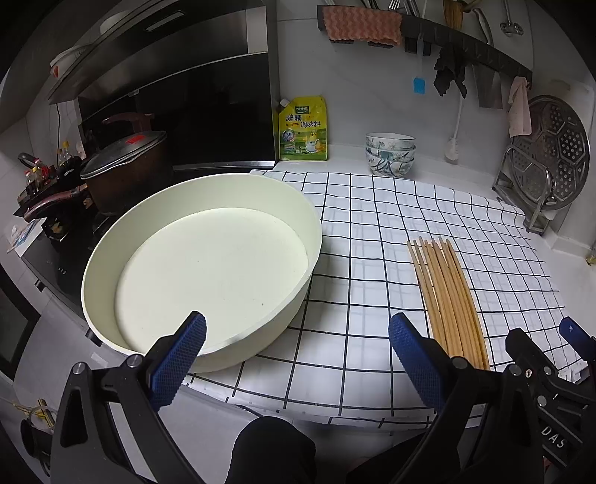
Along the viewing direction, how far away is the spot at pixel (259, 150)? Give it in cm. Approx. 53.5 centimetres.
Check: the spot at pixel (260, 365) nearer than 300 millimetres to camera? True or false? True.
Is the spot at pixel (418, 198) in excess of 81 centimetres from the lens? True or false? False.
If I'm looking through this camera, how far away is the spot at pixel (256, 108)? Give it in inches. Approx. 18.1 inches.
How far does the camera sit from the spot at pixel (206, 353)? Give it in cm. Approx. 12.8 centimetres.
